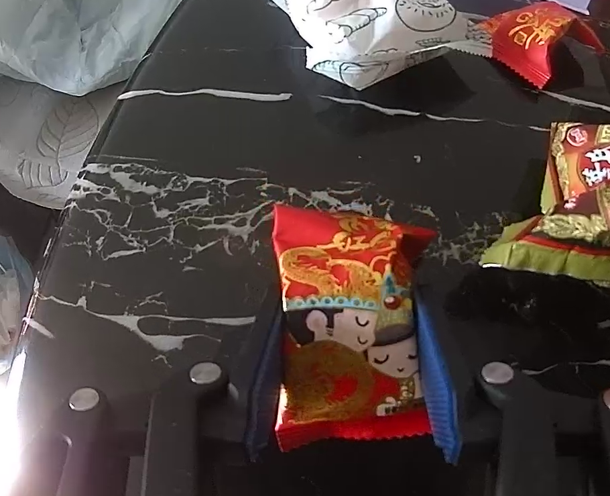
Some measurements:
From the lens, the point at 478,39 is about 15.8 cm away.
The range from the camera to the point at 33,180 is 51.6 cm.
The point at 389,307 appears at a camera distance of 10.6 cm.
